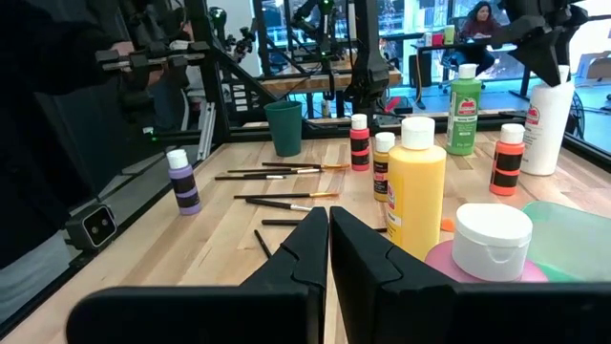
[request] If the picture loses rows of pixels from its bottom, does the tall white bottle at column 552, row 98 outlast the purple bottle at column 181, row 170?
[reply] yes
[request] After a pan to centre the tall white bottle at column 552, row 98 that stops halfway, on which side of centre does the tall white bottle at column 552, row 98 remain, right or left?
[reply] right
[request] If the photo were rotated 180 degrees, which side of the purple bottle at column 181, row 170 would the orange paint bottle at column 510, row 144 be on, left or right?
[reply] left
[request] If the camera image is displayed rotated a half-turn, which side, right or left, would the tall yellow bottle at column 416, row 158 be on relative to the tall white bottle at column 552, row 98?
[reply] right
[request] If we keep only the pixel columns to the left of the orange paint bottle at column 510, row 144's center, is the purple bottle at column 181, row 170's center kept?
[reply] yes
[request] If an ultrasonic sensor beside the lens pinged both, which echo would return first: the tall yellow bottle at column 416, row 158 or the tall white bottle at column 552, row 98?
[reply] the tall yellow bottle
